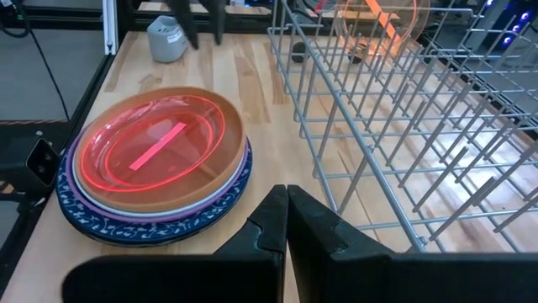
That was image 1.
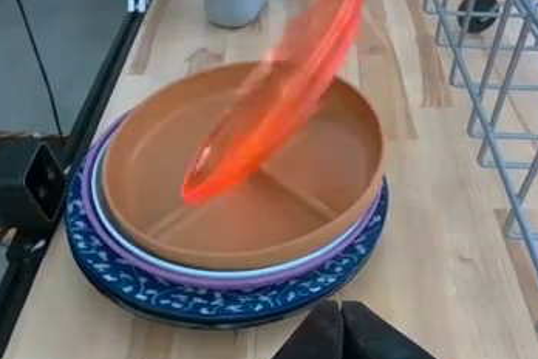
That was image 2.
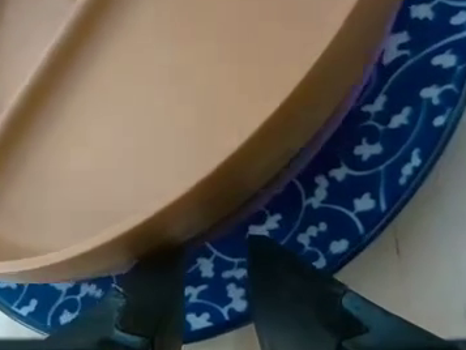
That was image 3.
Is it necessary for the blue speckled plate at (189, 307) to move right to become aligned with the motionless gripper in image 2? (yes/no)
yes
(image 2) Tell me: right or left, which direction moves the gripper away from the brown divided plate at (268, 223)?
right
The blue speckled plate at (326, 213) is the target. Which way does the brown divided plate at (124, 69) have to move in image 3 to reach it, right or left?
right
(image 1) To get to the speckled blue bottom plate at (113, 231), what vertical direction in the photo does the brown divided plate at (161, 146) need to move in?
down
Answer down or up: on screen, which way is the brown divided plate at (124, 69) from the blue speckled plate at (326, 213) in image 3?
up
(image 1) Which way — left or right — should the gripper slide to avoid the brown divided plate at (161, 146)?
right
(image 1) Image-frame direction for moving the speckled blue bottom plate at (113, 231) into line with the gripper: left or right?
right
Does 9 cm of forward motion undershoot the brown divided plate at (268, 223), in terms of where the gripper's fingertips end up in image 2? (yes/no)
yes
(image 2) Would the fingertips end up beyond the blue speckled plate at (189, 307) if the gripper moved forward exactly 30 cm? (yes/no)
yes
